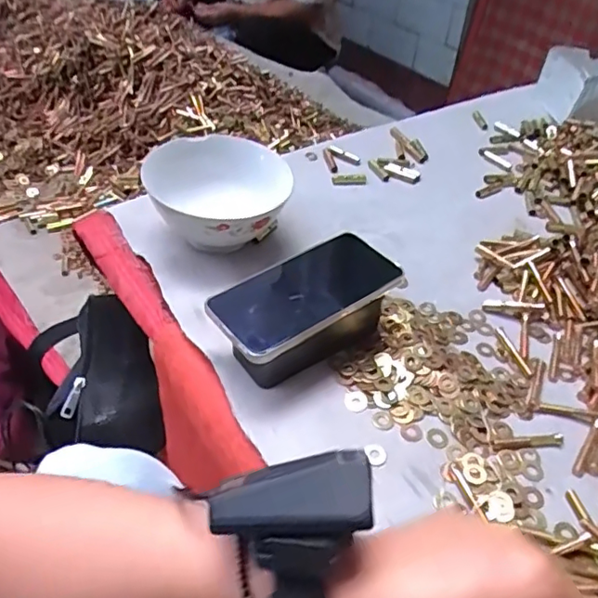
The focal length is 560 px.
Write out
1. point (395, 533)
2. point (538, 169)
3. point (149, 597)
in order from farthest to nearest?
point (538, 169) → point (395, 533) → point (149, 597)

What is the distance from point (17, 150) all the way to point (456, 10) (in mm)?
1692

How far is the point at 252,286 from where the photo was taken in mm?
461

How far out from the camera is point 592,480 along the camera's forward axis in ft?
1.370

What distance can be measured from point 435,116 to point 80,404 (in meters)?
0.659

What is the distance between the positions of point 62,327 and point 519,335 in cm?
58.8

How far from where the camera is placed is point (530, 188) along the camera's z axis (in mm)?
708

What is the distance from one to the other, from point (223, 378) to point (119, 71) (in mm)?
807

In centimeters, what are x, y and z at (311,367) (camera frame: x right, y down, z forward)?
(1.1, 5.8, 47.4)

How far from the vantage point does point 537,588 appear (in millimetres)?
246

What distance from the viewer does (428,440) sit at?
43.2 cm

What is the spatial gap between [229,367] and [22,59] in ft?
3.054

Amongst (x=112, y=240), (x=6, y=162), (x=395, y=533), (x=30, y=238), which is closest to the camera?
(x=395, y=533)

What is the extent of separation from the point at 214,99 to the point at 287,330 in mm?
689

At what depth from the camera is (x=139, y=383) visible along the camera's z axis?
0.629 meters

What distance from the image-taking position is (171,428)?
1.833ft

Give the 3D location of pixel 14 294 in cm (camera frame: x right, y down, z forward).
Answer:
(-41.1, -0.6, 80.4)

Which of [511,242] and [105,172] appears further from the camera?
[105,172]

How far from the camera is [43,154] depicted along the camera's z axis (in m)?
1.019

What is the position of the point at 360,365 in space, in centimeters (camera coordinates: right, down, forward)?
(5.2, 5.6, 47.2)

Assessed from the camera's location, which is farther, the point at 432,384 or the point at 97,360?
the point at 97,360

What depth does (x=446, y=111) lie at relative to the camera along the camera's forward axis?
89.1 centimetres

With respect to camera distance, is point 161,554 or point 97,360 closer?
point 161,554
